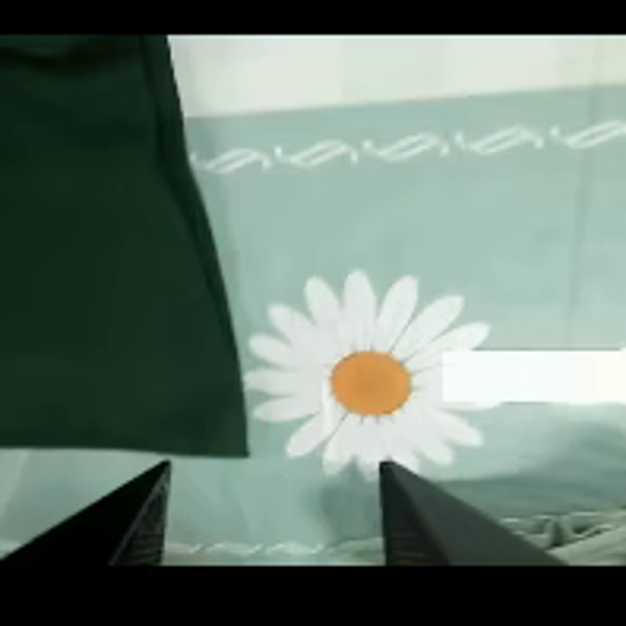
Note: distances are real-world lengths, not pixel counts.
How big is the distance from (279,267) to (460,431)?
127 mm

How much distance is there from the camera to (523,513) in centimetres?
39.0

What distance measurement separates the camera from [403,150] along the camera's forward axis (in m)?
0.302

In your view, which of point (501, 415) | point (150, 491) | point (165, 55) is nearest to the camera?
point (150, 491)

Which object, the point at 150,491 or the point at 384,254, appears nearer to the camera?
the point at 150,491

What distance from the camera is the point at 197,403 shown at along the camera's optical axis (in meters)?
0.369

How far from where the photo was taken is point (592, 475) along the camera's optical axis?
1.247 ft

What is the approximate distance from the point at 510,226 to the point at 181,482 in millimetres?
222

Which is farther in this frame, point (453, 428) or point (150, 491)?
point (453, 428)

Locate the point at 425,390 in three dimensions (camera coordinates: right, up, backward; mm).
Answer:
(55, -38, -359)

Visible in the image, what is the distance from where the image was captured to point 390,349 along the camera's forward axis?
347mm

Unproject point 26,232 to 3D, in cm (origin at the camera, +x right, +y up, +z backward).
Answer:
(-13.0, 3.7, -32.4)

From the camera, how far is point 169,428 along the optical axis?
377mm

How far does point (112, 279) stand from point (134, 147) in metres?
0.066

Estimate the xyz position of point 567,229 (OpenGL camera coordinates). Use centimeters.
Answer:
(10.8, 3.6, -31.9)

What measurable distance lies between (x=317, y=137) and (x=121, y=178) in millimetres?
86

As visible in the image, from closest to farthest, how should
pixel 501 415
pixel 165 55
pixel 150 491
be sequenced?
pixel 150 491 → pixel 165 55 → pixel 501 415

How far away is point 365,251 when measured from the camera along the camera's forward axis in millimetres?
324

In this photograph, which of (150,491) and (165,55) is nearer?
(150,491)

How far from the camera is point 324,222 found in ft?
1.045

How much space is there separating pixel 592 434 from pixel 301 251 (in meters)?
0.176

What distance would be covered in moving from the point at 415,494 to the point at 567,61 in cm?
19.3

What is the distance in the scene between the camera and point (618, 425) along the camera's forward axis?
0.369 metres
